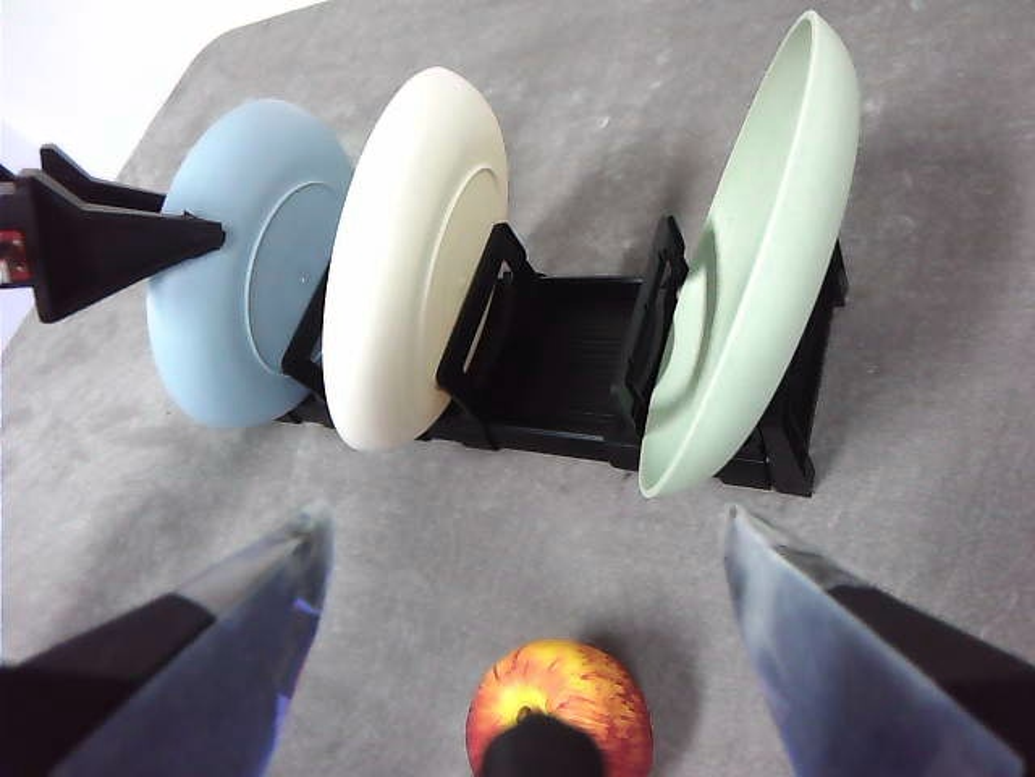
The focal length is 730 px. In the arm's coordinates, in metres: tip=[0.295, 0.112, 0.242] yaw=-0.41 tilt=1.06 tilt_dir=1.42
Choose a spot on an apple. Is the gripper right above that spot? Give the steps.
Apple: pixel (558, 706)
Going straight down, the gripper lands at: (747, 749)
Offset right in the picture ≈ -0.059 m
Offset up in the picture ≈ 0.008 m
Picture right, in the arm's axes = (cos(yaw), sin(yaw)) = (cos(-0.41), sin(-0.41)) = (0.917, -0.399)
Picture up, in the arm's axes = (-sin(yaw), cos(yaw)) = (0.399, 0.917)
Move = offset right × picture right + offset up × picture up = -0.059 × (0.917, -0.399) + 0.008 × (0.399, 0.917) = (-0.051, 0.031) m
Goal = tip + move = (0.295, 0.112) + (-0.051, 0.031) = (0.244, 0.143) m
Length of the move = √((-0.051)² + 0.031²) = 0.060 m
Lined up (within 0.02 m)? 0.060 ≥ 0.02, so no
